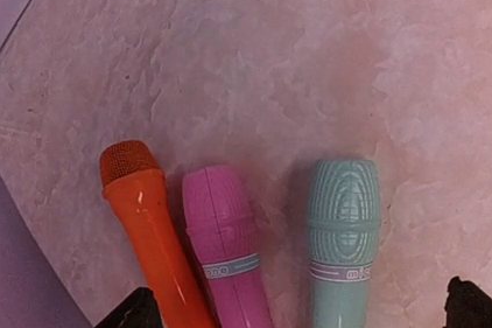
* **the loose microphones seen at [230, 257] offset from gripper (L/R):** 1.7 inches to the left
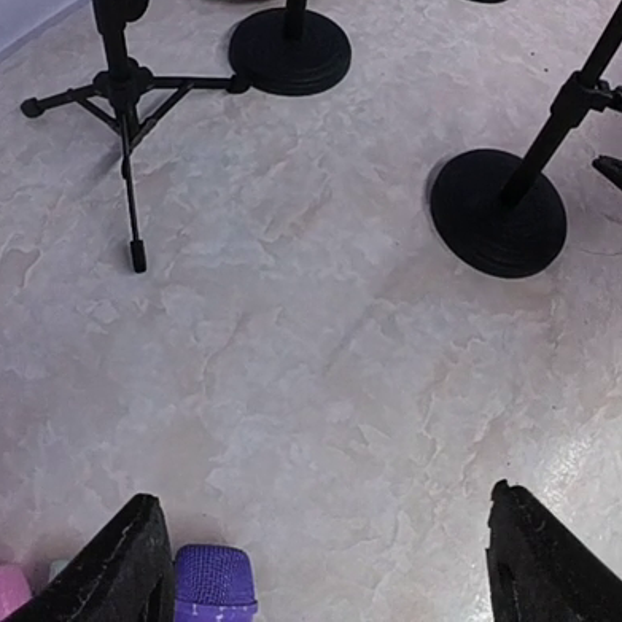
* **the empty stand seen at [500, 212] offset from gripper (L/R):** 5.2 inches to the right
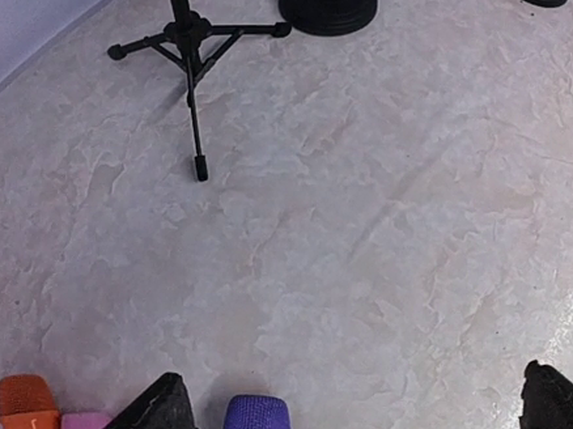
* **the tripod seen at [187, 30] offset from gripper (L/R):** 5.4 inches to the left
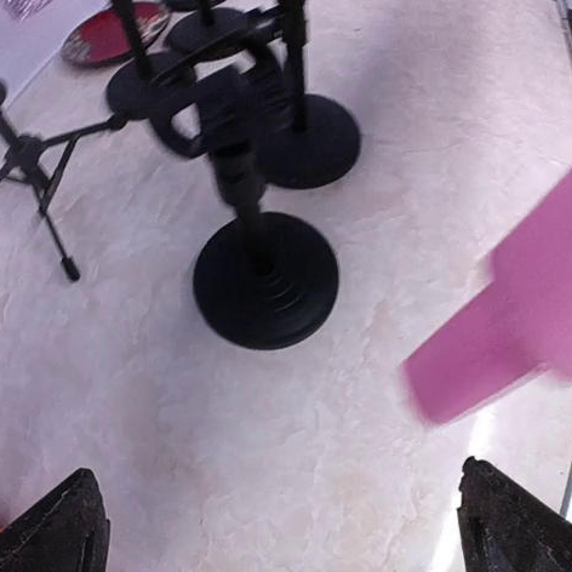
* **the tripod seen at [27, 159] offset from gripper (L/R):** 8.6 inches to the left
